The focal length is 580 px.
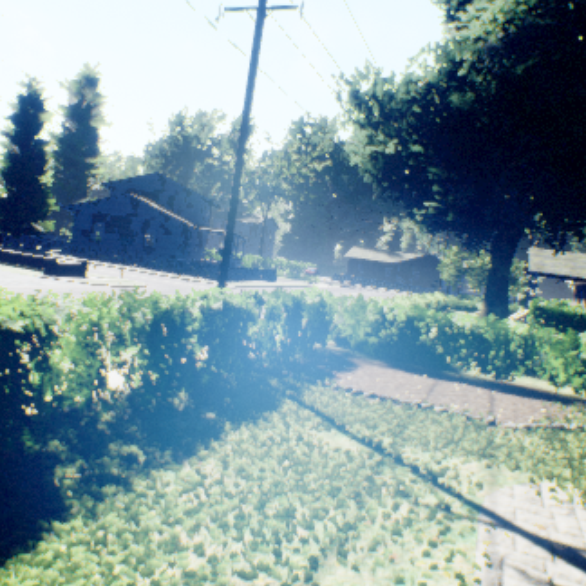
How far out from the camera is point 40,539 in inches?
204

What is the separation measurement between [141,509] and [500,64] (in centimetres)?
2493

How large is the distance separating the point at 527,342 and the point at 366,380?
540cm

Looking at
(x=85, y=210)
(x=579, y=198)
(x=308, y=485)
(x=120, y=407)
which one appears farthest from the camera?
(x=85, y=210)

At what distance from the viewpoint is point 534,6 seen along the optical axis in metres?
26.5

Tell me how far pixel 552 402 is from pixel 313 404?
7.65 meters

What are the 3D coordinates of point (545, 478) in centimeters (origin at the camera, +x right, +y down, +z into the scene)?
(382, 279, 924)

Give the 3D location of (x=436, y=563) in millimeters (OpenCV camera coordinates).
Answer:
(1375, 2591, 5875)

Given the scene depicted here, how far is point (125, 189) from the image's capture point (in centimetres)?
6430

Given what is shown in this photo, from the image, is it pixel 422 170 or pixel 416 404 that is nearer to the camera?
pixel 416 404

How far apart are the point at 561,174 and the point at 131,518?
27.5m

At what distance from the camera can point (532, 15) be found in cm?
2582

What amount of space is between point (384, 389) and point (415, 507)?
6.77 metres

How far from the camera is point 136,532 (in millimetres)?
5493

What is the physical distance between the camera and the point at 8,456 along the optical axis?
645cm

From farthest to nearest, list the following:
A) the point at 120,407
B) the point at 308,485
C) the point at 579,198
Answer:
the point at 579,198
the point at 120,407
the point at 308,485

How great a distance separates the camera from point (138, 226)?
54.7 meters

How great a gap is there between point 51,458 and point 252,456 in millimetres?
2549

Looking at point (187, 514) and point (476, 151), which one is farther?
point (476, 151)

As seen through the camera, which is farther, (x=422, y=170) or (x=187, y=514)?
(x=422, y=170)

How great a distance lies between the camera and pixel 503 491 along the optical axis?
8.38 metres

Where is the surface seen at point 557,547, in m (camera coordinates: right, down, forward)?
(2.94, 2.81, 6.84)

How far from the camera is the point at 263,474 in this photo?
744 centimetres
